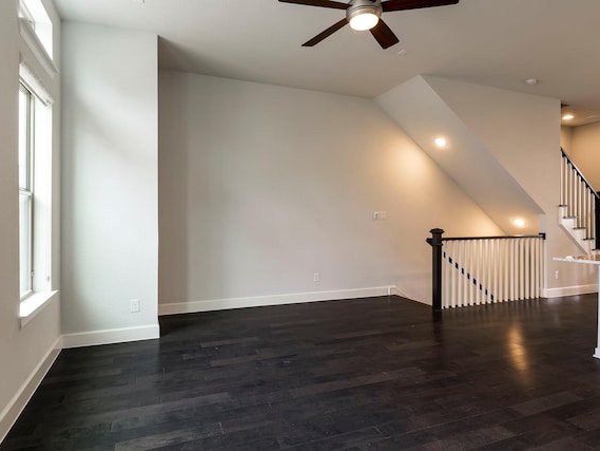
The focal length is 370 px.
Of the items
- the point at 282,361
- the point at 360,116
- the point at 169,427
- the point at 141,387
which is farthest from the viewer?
the point at 360,116

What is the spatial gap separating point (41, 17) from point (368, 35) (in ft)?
9.51

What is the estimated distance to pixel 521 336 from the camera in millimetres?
3802

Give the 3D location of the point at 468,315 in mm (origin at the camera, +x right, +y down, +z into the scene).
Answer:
(2095, 1114, 4626)

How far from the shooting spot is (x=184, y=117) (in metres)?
4.58

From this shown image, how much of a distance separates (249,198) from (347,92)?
2.14 m

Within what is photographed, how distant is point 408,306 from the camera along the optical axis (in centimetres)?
499

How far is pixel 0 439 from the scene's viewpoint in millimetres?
1913

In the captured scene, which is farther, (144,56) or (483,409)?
(144,56)

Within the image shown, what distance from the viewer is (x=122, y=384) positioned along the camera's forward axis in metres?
2.62

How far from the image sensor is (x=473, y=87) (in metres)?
5.07

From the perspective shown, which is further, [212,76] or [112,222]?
[212,76]

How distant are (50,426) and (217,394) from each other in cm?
98

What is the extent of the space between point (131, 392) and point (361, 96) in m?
4.83

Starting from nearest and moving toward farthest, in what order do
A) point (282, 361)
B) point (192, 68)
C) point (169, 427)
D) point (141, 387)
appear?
point (169, 427), point (141, 387), point (282, 361), point (192, 68)

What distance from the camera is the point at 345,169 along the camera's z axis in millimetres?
5488

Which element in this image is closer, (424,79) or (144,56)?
(144,56)

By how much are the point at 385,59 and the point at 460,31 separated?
871mm

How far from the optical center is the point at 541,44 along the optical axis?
388 cm

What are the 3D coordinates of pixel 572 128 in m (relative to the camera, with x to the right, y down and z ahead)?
(5.28, -1.88, 7.28)

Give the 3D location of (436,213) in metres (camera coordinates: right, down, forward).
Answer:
(2.25, -0.19, 6.16)

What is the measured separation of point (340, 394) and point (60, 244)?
2.79 meters

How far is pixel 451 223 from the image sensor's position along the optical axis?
6269 mm
